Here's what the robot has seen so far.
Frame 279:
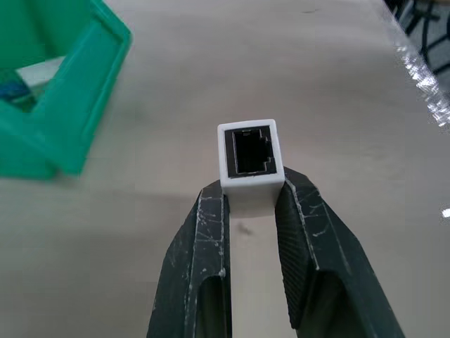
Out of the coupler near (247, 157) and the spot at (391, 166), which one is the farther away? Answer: spot at (391, 166)
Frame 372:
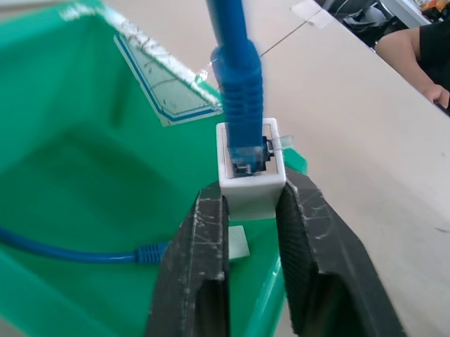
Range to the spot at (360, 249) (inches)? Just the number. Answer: 2.4
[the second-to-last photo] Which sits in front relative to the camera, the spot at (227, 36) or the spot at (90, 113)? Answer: spot at (90, 113)
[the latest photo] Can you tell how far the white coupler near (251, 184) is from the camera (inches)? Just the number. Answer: 3.2
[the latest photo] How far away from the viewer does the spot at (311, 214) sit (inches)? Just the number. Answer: 2.7
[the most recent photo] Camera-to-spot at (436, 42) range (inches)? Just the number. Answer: 31.3
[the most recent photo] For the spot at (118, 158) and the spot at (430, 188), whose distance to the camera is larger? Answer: spot at (430, 188)
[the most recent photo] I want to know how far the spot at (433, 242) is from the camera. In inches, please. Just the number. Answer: 11.6
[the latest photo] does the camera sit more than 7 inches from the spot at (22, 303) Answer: no
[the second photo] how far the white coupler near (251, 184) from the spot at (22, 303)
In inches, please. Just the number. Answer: 3.0
